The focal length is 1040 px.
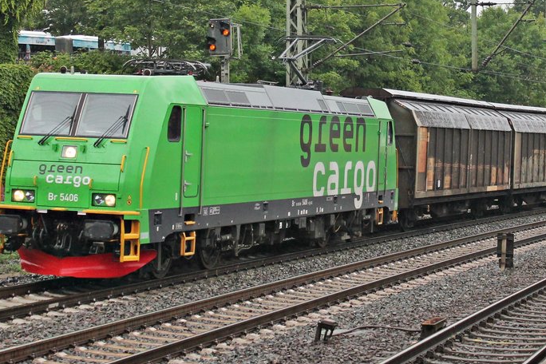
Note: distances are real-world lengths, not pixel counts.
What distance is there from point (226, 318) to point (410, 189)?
538 inches

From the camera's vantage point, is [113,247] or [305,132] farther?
[305,132]

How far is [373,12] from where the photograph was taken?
45232 millimetres

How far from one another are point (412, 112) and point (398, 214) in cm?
340

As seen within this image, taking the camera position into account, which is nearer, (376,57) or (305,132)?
(305,132)

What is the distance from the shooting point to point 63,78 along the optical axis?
1586cm

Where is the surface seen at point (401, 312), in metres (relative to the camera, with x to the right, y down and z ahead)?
(1.72, 1.74, 13.93)

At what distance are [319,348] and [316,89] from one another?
11463mm

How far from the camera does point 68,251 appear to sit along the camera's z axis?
49.8ft

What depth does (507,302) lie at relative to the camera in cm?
1430

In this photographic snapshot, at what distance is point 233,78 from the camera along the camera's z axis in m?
37.1

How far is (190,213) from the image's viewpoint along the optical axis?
636 inches

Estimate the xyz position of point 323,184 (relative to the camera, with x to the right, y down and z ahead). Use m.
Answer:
(1.02, 0.06, 20.94)

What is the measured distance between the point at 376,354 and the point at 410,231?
50.1 ft

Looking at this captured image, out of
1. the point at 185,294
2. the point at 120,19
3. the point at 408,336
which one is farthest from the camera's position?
the point at 120,19

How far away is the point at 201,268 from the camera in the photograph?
17.8 metres

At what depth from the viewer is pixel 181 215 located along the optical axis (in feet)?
52.2

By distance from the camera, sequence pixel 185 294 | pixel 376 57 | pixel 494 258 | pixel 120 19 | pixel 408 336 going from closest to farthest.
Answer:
pixel 408 336 < pixel 185 294 < pixel 494 258 < pixel 120 19 < pixel 376 57

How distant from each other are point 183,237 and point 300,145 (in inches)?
169

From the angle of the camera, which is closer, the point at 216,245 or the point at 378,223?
the point at 216,245

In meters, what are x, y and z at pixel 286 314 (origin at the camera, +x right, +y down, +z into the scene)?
(0.17, 1.66, 13.25)

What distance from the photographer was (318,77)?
134 feet

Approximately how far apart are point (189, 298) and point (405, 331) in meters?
3.61
